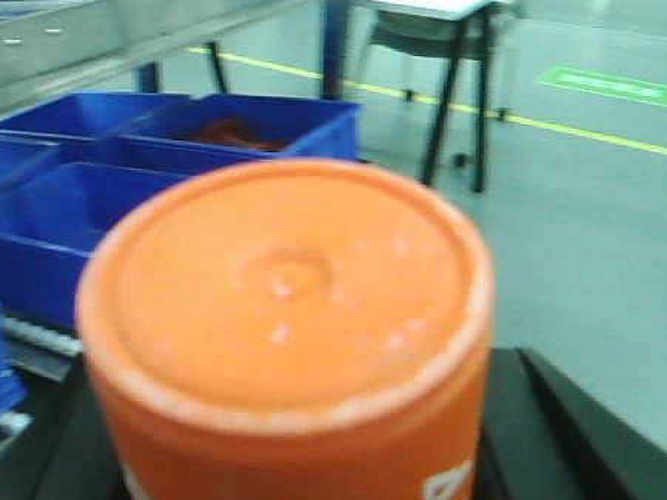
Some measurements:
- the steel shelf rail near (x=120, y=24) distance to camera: 91.2cm.
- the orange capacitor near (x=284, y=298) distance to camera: 8.2cm.
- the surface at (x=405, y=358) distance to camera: 7.5cm.
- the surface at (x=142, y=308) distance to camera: 8.1cm.
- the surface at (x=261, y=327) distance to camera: 7.8cm.
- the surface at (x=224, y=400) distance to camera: 7.2cm.
